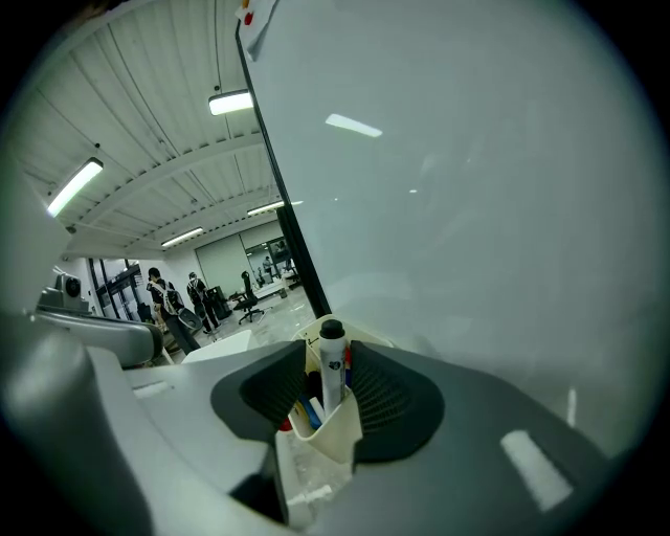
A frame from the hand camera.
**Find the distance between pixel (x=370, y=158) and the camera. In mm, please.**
87 mm

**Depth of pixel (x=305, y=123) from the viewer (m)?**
0.117 m

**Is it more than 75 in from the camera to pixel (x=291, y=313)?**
yes

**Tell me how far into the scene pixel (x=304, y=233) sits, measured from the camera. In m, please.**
0.207 m

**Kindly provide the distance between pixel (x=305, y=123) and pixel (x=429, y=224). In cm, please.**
14.2 cm

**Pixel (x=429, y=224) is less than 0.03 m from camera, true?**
no

